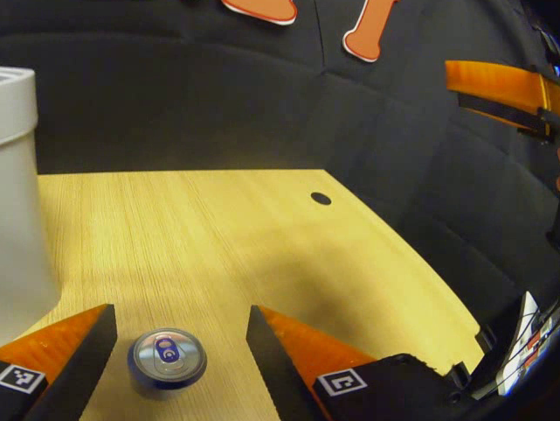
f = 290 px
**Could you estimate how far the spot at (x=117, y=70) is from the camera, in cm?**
~35.1 centimetres

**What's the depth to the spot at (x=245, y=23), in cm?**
~40.4 centimetres

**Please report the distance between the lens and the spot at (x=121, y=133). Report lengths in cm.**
~45.1 centimetres

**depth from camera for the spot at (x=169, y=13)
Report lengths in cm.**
~32.2 centimetres

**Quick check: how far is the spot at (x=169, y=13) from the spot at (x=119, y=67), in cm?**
~13.9 centimetres

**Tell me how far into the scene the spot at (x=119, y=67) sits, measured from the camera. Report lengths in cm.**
~35.0 centimetres

